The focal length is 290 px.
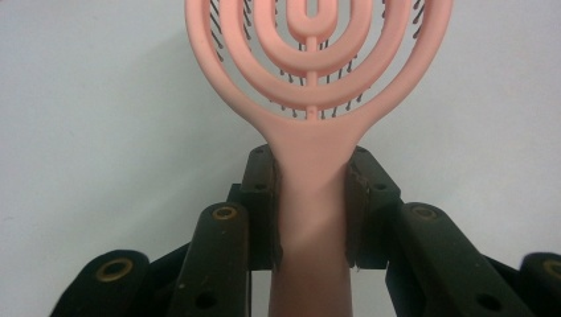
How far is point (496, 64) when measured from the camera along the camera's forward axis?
0.644 ft

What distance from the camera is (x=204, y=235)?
6.5cm

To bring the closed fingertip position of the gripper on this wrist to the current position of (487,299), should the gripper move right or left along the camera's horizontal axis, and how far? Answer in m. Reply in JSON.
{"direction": "right", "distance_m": 0.024}

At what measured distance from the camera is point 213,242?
0.06 m

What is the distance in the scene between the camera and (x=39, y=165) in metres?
0.20

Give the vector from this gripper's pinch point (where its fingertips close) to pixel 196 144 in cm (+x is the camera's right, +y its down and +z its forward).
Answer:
(-6.8, -1.7, 8.6)

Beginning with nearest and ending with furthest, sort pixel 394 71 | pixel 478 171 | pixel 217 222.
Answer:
pixel 217 222, pixel 478 171, pixel 394 71

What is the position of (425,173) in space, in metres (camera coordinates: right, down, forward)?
(0.092, 0.009, 0.182)

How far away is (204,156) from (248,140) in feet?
0.10

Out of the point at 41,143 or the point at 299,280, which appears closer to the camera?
the point at 299,280

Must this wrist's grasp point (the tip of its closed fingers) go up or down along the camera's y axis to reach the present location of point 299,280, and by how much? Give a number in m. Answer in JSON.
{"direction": "down", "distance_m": 0.025}

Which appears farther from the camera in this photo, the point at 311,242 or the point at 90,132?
the point at 90,132

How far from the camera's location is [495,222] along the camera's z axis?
17.2cm

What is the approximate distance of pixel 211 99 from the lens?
20.7cm

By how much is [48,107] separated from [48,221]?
0.09 meters

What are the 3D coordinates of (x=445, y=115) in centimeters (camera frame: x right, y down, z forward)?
(11.0, -2.9, 19.0)

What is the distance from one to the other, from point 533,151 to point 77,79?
0.33m

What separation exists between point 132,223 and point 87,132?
0.08 meters

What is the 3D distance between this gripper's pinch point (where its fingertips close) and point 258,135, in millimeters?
91

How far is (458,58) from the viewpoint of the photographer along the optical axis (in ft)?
0.66

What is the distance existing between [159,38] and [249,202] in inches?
7.94

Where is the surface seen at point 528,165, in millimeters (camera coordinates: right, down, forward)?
(155, 4, 178)

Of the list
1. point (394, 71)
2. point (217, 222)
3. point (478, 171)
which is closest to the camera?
point (217, 222)

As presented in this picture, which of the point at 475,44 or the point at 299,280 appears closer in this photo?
the point at 299,280

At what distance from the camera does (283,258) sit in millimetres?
81

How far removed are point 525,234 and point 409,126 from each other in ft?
0.30

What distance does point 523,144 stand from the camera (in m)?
0.18
